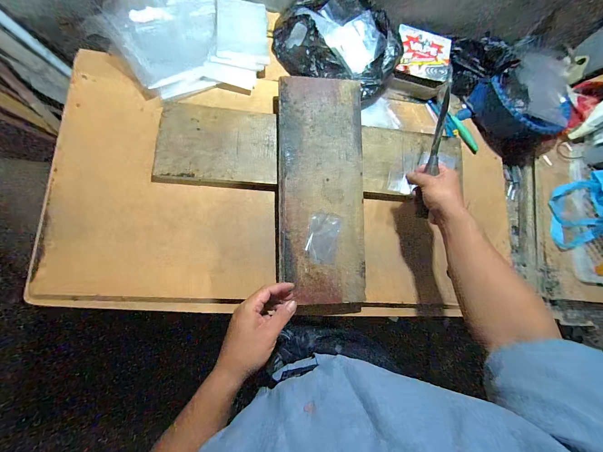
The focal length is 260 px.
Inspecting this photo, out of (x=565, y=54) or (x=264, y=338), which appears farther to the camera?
(x=565, y=54)

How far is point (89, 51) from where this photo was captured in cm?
53.7

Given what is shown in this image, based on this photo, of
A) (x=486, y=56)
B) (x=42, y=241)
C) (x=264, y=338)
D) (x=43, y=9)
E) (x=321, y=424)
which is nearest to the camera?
(x=321, y=424)

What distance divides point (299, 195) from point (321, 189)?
4.9 centimetres

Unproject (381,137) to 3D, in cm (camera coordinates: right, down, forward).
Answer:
(19.0, -21.0, 61.4)

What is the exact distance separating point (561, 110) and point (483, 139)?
0.182 m

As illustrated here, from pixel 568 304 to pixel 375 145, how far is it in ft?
2.085

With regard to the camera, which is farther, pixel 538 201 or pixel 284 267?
pixel 538 201

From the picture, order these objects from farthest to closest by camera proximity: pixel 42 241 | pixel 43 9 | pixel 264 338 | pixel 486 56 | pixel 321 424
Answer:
pixel 43 9 → pixel 486 56 → pixel 42 241 → pixel 264 338 → pixel 321 424

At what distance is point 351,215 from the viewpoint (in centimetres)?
54.9

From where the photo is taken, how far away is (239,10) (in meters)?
0.605

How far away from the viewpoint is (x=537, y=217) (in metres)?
0.659

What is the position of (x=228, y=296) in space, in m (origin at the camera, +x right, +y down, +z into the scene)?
(-0.150, 0.146, 0.532)

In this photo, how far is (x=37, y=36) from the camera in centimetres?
78.1

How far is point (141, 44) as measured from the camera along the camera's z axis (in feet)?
1.799

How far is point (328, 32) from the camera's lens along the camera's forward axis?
594 mm

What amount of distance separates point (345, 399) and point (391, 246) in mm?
381

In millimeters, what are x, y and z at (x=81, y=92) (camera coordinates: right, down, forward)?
(-461, -280, 541)

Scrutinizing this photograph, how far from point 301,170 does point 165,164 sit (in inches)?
10.87

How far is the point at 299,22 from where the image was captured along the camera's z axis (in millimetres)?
589

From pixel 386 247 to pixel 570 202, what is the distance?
50.7cm

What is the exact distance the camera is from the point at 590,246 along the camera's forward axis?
64.6cm

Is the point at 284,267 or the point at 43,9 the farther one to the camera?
the point at 43,9
